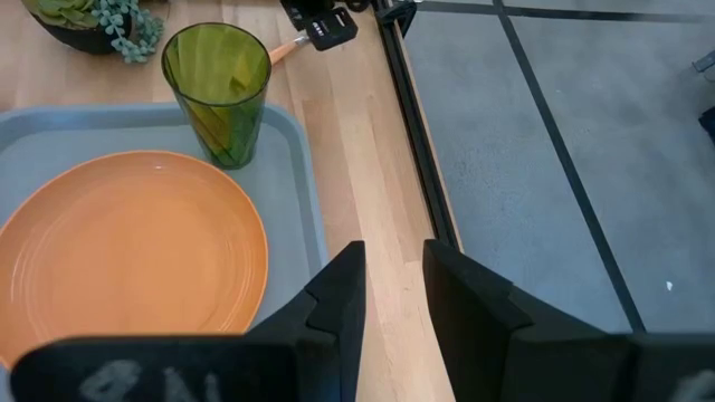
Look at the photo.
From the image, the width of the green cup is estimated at 9 centimeters.
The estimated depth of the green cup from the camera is 35 centimeters.
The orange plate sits 38 centimeters from the camera.
